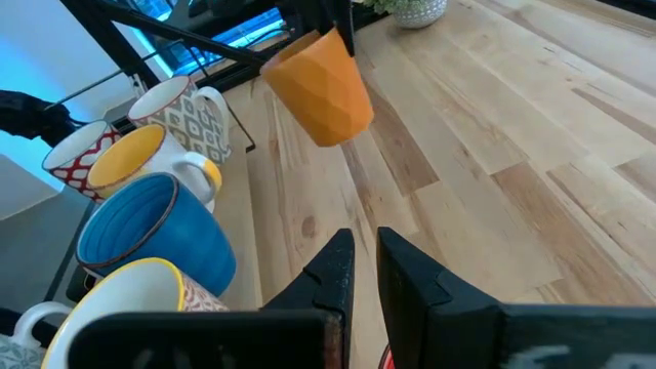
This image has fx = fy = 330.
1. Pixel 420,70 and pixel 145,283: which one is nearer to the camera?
pixel 145,283
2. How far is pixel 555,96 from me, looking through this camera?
37 cm
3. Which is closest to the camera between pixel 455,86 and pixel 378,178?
pixel 378,178
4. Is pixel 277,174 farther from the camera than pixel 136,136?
yes
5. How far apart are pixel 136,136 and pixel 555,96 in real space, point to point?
46 cm
